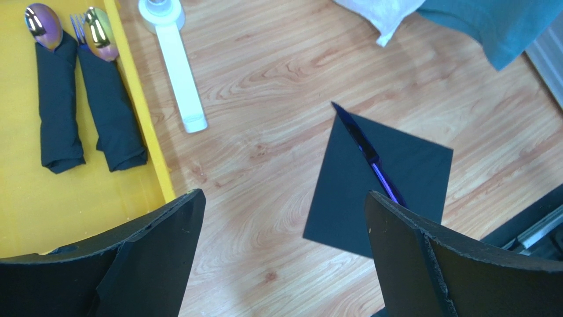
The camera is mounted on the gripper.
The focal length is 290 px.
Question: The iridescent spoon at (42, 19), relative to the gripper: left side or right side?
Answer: left

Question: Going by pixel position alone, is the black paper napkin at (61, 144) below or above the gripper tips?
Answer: above

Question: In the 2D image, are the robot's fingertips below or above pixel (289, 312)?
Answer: above

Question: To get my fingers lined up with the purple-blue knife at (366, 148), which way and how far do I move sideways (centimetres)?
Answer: 12.1cm right

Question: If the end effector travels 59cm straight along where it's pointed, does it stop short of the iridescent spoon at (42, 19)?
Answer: no

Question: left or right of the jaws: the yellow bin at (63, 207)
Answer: left

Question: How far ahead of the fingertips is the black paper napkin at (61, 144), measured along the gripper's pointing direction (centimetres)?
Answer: 14.9cm

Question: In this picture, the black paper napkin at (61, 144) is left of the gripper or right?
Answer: left

